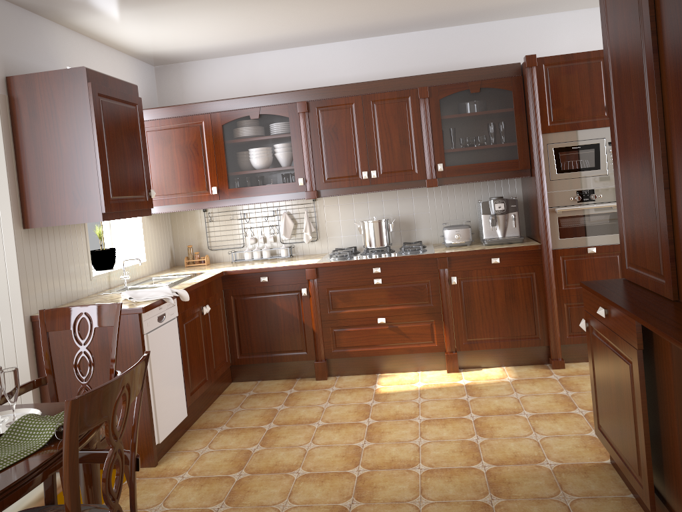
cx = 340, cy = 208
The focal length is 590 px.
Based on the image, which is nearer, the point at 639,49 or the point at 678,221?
the point at 678,221

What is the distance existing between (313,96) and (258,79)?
0.72 meters

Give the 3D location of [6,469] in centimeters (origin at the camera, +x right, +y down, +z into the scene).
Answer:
(-73, 57, 129)

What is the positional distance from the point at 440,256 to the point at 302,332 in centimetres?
110

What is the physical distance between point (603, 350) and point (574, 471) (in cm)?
60

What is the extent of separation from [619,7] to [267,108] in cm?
251

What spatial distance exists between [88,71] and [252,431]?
6.92ft

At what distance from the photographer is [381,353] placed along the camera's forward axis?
4050mm

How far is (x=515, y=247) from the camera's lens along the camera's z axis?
3.86m

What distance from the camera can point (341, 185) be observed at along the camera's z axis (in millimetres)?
4157

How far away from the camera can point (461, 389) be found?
3633 mm

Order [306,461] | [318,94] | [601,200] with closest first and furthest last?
[306,461] < [601,200] < [318,94]

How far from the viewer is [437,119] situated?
4051 mm

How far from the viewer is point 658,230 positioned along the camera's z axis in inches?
82.5

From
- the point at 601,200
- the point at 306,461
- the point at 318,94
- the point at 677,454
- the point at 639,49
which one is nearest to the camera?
the point at 677,454

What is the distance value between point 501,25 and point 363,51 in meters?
1.04

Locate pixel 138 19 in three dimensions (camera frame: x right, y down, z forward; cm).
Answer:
(-123, -115, 356)

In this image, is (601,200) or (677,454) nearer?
(677,454)

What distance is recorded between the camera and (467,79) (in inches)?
159

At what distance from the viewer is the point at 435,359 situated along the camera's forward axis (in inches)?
159

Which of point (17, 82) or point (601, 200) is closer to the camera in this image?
point (17, 82)

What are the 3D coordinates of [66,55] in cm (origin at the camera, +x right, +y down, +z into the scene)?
(-166, -93, 356)

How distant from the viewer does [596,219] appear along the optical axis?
3.84m
